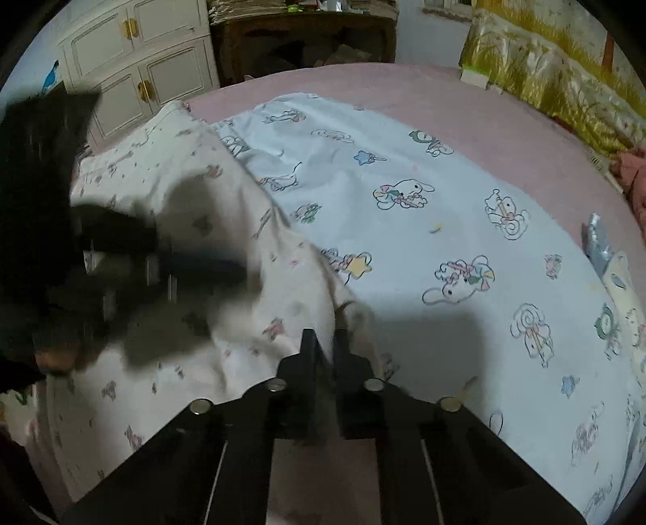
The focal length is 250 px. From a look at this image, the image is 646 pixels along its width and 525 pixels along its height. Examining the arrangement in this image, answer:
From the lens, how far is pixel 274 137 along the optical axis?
22.2 centimetres

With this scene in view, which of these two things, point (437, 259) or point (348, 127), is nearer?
point (437, 259)

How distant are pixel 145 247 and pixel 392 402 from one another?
0.125 metres

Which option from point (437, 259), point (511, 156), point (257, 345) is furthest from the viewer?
point (511, 156)

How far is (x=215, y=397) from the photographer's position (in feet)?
0.326

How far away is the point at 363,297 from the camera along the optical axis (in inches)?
5.98

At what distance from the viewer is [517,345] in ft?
0.403

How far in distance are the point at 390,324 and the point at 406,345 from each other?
1.6cm

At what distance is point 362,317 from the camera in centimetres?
13.1

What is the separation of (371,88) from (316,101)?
0.221m

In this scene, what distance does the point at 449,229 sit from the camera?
0.582 feet

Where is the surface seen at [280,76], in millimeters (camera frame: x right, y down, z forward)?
(-101, -458, 440)

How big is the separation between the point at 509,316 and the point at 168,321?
0.221 meters

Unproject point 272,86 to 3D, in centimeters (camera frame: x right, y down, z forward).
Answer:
(-10.4, -38.1, 39.3)

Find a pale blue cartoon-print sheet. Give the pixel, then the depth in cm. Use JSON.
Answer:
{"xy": [423, 226], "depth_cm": 17.9}

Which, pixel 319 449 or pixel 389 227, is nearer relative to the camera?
pixel 319 449

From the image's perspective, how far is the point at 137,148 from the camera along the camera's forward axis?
0.208 metres

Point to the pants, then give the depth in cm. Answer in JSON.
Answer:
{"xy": [170, 226], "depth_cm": 15.2}

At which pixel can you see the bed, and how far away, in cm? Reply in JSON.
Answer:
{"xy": [464, 116], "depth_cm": 33.0}

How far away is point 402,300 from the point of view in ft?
0.490
